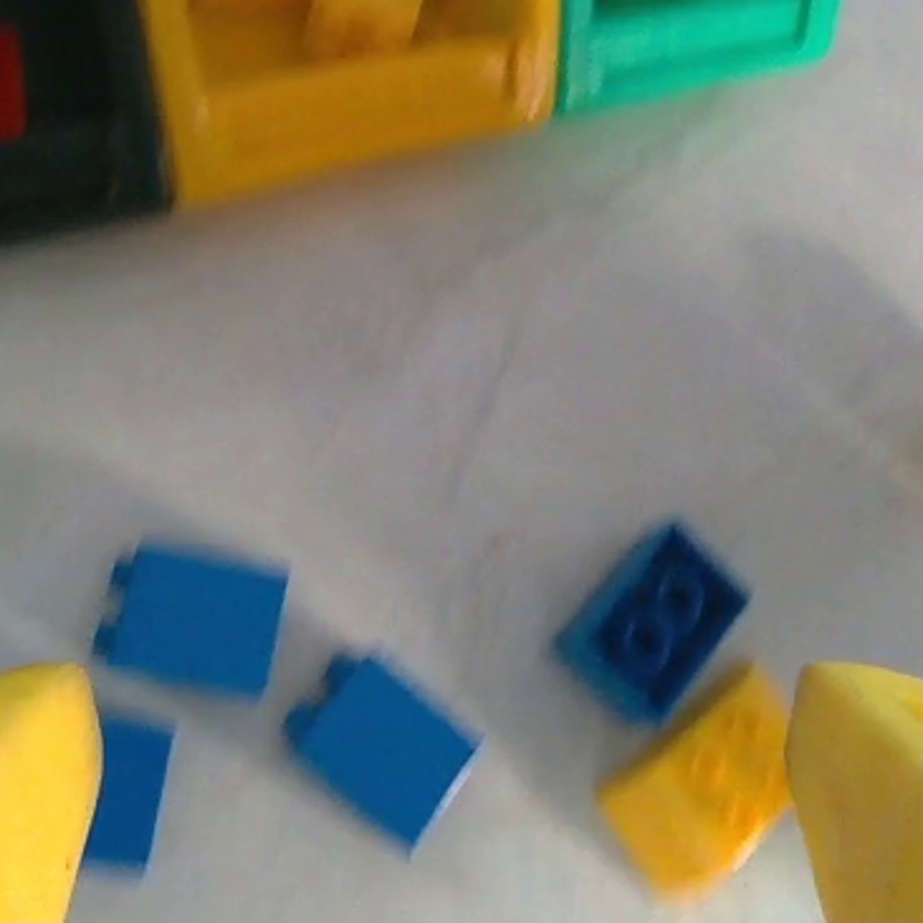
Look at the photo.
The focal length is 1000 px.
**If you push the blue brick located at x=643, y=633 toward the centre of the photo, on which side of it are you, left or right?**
right

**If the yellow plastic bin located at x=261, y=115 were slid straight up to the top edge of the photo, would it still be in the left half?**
yes

